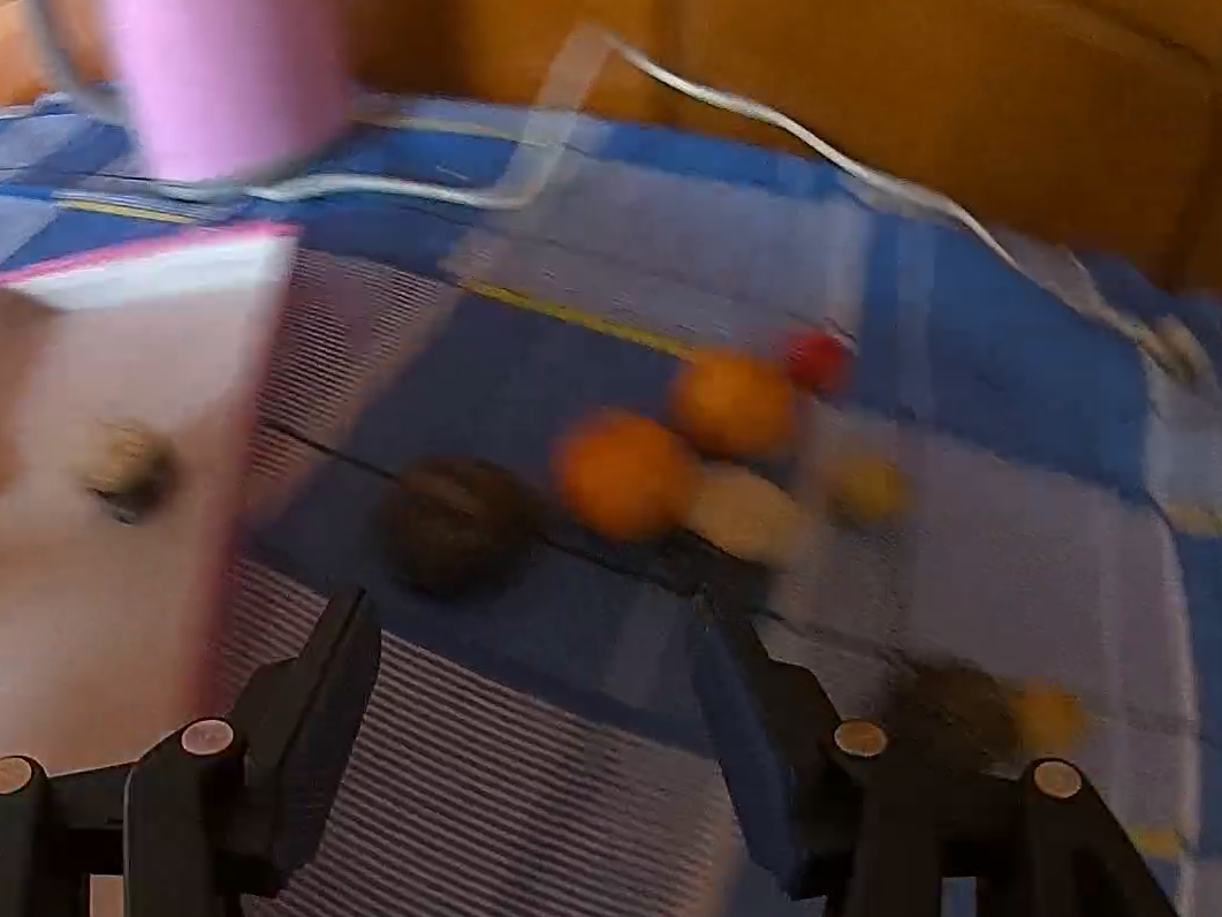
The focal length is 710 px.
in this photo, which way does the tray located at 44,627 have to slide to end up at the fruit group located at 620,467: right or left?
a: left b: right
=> b
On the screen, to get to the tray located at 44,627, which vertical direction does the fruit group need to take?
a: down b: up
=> a
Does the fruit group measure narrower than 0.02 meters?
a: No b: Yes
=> a
